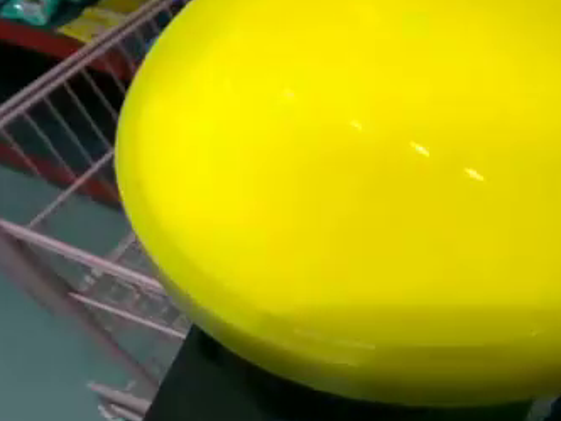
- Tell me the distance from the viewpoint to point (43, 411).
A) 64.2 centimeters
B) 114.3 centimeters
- B
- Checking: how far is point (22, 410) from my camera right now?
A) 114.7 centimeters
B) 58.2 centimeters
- A
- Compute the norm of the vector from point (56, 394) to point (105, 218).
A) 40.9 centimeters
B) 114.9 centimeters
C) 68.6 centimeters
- A
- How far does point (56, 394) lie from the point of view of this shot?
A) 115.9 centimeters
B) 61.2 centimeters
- A
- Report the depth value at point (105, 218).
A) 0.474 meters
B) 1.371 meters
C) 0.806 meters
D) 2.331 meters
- B
